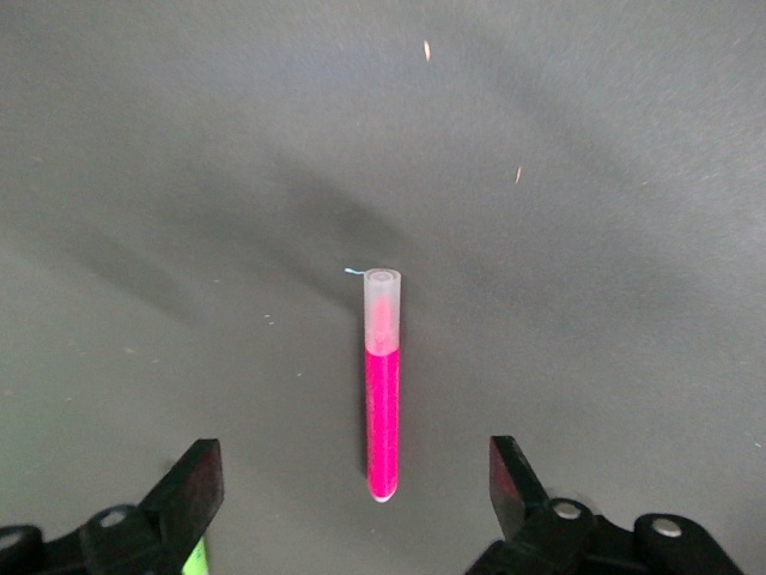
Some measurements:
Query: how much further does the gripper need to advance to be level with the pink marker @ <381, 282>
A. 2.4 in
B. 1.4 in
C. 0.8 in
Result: B
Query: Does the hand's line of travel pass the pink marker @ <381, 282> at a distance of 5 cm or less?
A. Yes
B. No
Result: B
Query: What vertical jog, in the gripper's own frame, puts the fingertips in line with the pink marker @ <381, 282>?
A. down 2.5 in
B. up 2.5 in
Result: B
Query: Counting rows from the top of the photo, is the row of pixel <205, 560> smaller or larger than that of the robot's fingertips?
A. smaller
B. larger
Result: B
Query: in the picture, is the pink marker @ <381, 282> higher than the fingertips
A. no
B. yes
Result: B
